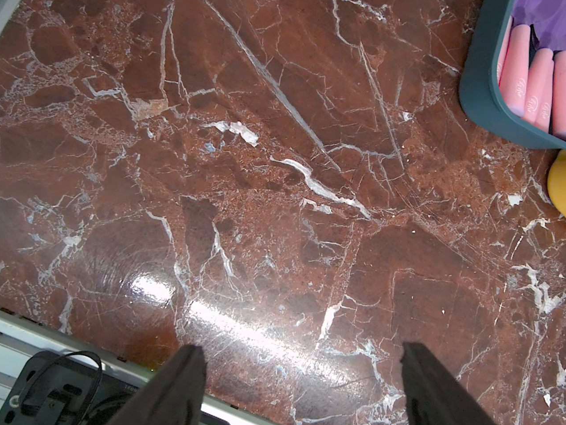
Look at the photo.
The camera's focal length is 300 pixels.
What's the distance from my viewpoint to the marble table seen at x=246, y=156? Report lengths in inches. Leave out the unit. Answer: 12.0
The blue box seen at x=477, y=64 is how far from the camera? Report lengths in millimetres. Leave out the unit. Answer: 294
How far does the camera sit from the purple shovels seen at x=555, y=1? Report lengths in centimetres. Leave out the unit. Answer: 30.3
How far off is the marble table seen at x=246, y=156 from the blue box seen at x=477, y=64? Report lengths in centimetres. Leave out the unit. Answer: 26.0
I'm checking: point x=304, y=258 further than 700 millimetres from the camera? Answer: No.
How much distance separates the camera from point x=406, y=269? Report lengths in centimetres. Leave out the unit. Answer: 33.8
